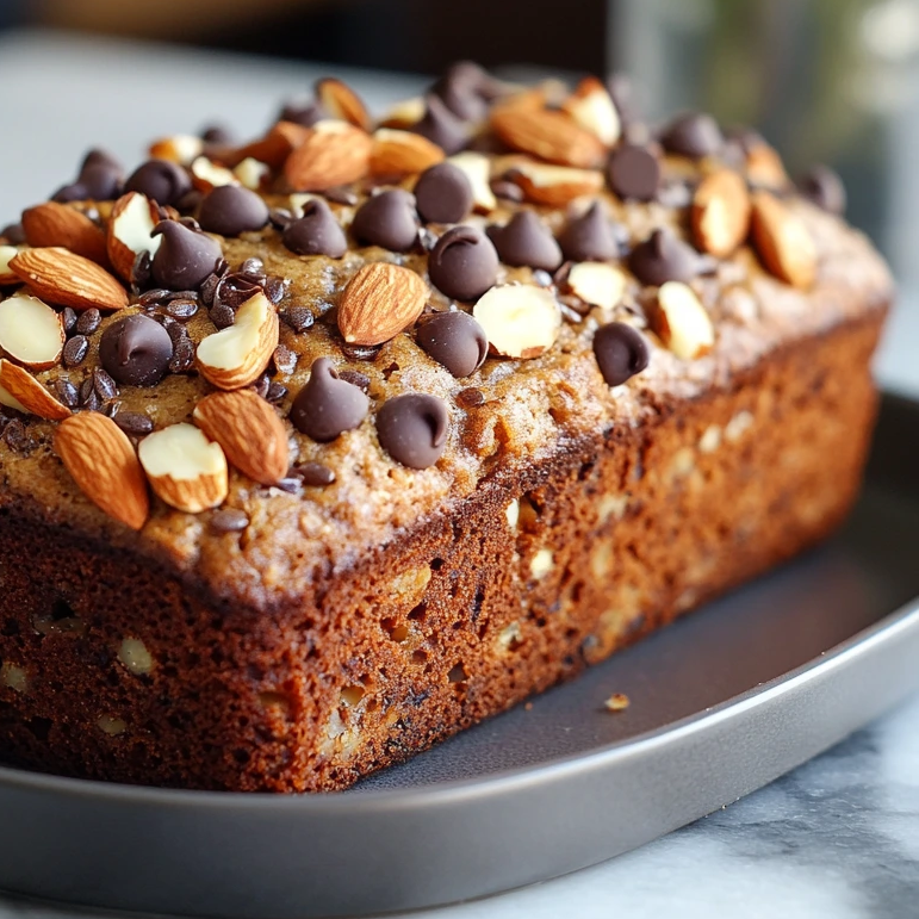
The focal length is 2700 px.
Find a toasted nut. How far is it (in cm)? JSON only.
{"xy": [104, 466], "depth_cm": 41.7}
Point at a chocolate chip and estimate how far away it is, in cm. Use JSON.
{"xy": [327, 403], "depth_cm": 42.5}
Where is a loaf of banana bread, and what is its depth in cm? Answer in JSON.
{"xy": [312, 430], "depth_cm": 42.6}
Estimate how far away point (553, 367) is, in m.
0.459
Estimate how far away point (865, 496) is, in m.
0.560
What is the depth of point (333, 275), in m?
0.454
